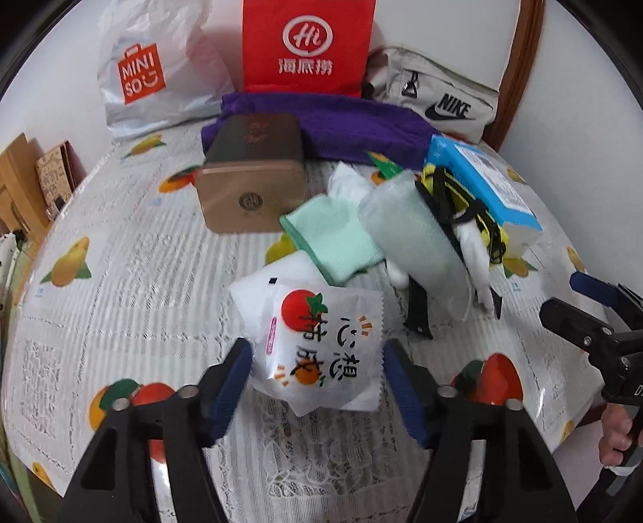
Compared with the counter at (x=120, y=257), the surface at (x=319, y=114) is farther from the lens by 19.9 cm.
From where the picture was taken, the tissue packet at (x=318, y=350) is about 11.1 cm away.
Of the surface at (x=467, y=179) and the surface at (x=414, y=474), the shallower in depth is the surface at (x=414, y=474).
